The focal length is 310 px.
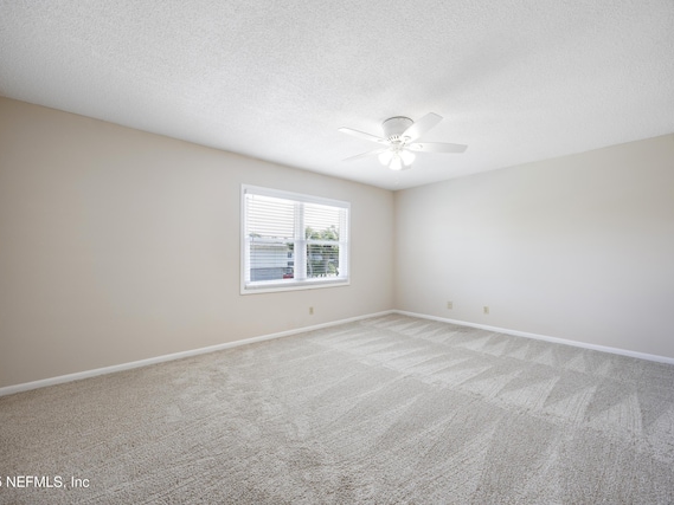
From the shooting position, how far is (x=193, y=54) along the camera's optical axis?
205cm

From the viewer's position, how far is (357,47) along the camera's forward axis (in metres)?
1.97

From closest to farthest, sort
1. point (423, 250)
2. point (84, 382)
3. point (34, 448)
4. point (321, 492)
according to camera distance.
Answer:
point (321, 492), point (34, 448), point (84, 382), point (423, 250)

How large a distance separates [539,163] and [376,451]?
4323 mm

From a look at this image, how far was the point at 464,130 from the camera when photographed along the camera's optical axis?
325 centimetres

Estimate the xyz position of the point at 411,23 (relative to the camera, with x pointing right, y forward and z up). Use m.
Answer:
(0.42, 1.76, 1.31)

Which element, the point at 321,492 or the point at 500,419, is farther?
the point at 500,419

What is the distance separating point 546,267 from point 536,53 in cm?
314

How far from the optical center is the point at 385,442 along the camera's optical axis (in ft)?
6.50

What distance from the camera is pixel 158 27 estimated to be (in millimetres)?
1820

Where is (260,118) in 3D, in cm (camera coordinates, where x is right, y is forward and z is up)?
(-74, 298, 129)

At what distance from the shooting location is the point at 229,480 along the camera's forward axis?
165 cm

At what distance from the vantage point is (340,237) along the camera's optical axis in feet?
17.7

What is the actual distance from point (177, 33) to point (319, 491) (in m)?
2.69

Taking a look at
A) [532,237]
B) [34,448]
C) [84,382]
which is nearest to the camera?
[34,448]

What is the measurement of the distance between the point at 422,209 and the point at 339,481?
15.8 feet

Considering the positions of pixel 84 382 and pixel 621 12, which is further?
pixel 84 382

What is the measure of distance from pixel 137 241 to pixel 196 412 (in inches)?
75.6

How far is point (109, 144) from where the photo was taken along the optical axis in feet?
10.2

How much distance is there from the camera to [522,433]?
208 cm

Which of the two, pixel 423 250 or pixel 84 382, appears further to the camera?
pixel 423 250

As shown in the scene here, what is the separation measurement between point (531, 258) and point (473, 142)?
1.97 metres

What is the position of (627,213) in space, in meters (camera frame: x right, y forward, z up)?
(3.42, 3.64, 0.46)
